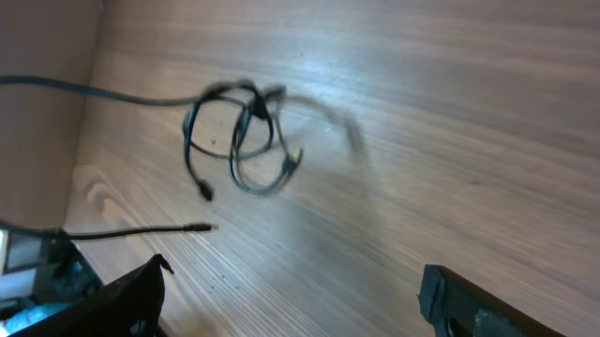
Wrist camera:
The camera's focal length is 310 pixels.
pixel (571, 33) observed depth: 9.6 inches.
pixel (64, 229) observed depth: 33.6 inches.
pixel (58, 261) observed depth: 81.5 inches.
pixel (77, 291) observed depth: 77.9 inches.
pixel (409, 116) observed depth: 12.4 inches.
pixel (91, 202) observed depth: 29.6 inches.
